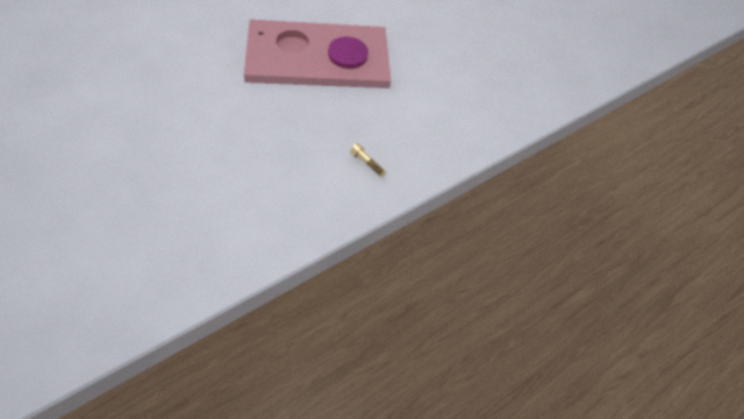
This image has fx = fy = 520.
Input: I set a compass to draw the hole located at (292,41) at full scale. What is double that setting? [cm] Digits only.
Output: 3.5
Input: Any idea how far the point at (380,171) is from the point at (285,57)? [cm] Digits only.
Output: 16.8
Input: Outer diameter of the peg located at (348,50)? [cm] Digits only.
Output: 4.2
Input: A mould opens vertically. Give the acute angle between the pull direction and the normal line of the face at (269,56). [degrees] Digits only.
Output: 0
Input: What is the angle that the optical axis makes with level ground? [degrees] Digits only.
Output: 57
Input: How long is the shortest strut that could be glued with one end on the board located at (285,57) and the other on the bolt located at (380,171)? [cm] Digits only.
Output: 8.1
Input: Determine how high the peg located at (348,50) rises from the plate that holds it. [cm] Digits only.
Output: 0.7
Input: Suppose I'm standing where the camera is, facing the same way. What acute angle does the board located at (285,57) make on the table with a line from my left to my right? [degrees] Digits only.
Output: 3
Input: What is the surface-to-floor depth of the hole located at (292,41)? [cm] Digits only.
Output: 0.9
